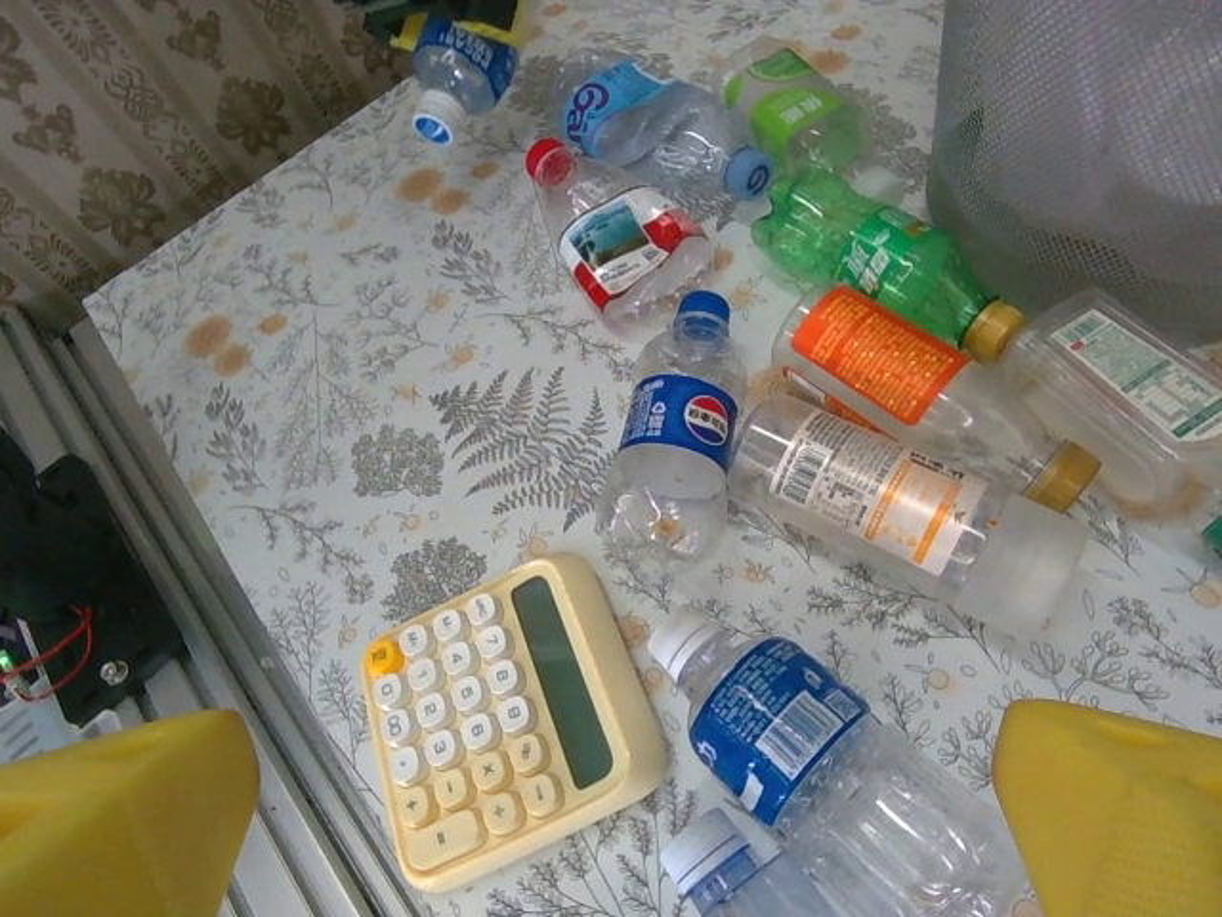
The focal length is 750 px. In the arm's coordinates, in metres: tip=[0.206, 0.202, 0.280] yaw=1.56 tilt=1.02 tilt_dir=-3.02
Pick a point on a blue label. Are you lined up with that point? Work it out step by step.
Blue label: at (778, 711)
Going straight down, the gripper lands at: (744, 868)
Offset right in the picture: about 0.019 m
Offset up in the picture: about 0.051 m
Picture right, in the arm's axes = (cos(yaw), sin(yaw)) = (cos(1.56), sin(1.56)) = (0.011, 1.000)
Picture up, in the arm's axes = (-sin(yaw), cos(yaw)) = (-1.000, 0.011)
Move = offset right * picture right + offset up * picture up = 0.019 * (0.011, 1.000) + 0.051 * (-1.000, 0.011) = (-0.051, 0.020) m
Goal = tip + move = (0.206, 0.202) + (-0.051, 0.020) = (0.155, 0.222) m
Length of the move = sqrt((-0.051)^2 + 0.020^2) = 0.055 m
Lined up (within 0.02 m)? 0.055 >= 0.02, so no
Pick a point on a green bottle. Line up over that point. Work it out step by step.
Green bottle: at (825, 230)
Going straight down, the gripper lands at: (744, 868)
Offset right in the picture: about 0.079 m
Offset up in the picture: about 0.310 m
Picture right, in the arm's axes = (cos(yaw), sin(yaw)) = (cos(1.56), sin(1.56)) = (0.011, 1.000)
Picture up, in the arm's axes = (-sin(yaw), cos(yaw)) = (-1.000, 0.011)
Move = offset right * picture right + offset up * picture up = 0.079 * (0.011, 1.000) + 0.310 * (-1.000, 0.011) = (-0.309, 0.082) m
Goal = tip + move = (0.206, 0.202) + (-0.309, 0.082) = (-0.103, 0.284) m
Length of the move = sqrt((-0.309)^2 + 0.082^2) = 0.320 m
Lined up before the move (within 0.02 m)? 0.320 >= 0.02, so no
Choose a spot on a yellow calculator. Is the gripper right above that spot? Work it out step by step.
Yellow calculator: at (516, 725)
Going straight down, the gripper lands at: (744, 868)
Offset right in the picture: about -0.098 m
Offset up in the picture: about 0.061 m
Picture right, in the arm's axes = (cos(yaw), sin(yaw)) = (cos(1.56), sin(1.56)) = (0.011, 1.000)
Picture up, in the arm's axes = (-sin(yaw), cos(yaw)) = (-1.000, 0.011)
Move = offset right * picture right + offset up * picture up = -0.098 * (0.011, 1.000) + 0.061 * (-1.000, 0.011) = (-0.062, -0.097) m
Goal = tip + move = (0.206, 0.202) + (-0.062, -0.097) = (0.144, 0.105) m
Length of the move = sqrt((-0.062)^2 + (-0.097)^2) = 0.115 m
Lined up (within 0.02 m)? 0.115 >= 0.02, so no
